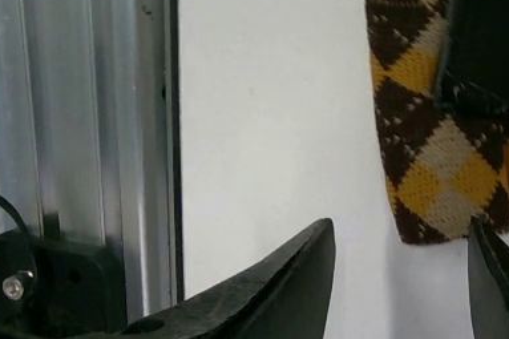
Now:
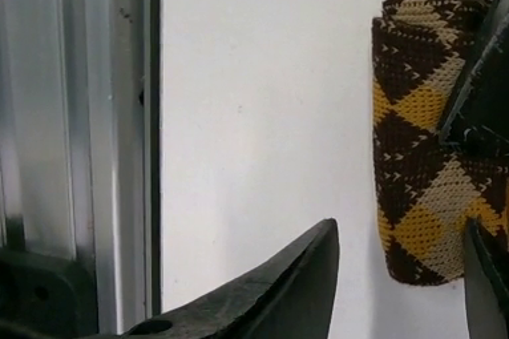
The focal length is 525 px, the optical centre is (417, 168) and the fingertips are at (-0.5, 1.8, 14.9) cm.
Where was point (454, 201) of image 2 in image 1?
[451, 157]
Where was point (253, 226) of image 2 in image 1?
[267, 205]
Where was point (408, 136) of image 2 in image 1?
[404, 99]
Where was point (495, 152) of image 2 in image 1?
[485, 108]
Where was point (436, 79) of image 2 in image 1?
[423, 40]
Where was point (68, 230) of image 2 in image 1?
[98, 220]
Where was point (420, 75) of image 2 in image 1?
[408, 38]
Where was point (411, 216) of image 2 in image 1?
[411, 174]
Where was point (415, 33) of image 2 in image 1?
[400, 0]
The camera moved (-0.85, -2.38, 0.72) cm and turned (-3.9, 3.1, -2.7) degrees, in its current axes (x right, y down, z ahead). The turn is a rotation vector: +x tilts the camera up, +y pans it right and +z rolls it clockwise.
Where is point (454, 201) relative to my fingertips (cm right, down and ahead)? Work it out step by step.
In image 1: (451, 157)
Lens distortion: small
Without the rotation = (451, 157) rotated by (3.9, -3.1, 2.7) degrees = (424, 122)
Parallax in y = 122 - 201 = -79 px
Pixels from centre = 122 - 168 = -46 px
Depth = (focal length * move down - pixels from centre * move ahead) / parallax = (525 * (-2.38) - (-46) * 0.72) / (-79) = (-1249.5 - (-33.12)) / (-79) = -1216.38 / (-79) = 15.4 cm
Right of the camera = (x - centre x) * depth / focal length = (454 - 417) * 15.4 / 525 = 1.1 cm
Down from the camera = (y - centre y) * depth / focal length = (201 - 168) * 15.4 / 525 = 1.0 cm
Offset = (right, down, depth) - fingertips = (1.1, 1.0, 15.4) - (-0.5, 1.8, 14.9) = (1.6, -0.8, 0.5) cm
Would closing now pinch that exact spot? maybe
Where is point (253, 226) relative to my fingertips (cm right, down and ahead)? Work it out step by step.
In image 1: (267, 205)
Lens distortion: small
Without the rotation = (267, 205) rotated by (3.9, -3.1, 2.7) degrees = (235, 162)
Parallax in y = 162 - 226 = -64 px
Pixels from centre = 162 - 168 = -6 px
Depth = (focal length * move down - pixels from centre * move ahead) / parallax = (525 * (-2.38) - (-6) * 0.72) / (-64) = (-1249.5 - (-4.32)) / (-64) = -1245.18 / (-64) = 19.5 cm
Right of the camera = (x - centre x) * depth / focal length = (253 - 417) * 19.5 / 525 = -6.1 cm
Down from the camera = (y - centre y) * depth / focal length = (226 - 168) * 19.5 / 525 = 2.2 cm
Offset = (right, down, depth) - fingertips = (-6.1, 2.2, 19.5) - (-0.5, 1.8, 14.9) = (-5.6, 0.4, 4.6) cm
Would closing now pinch that exact spot? no
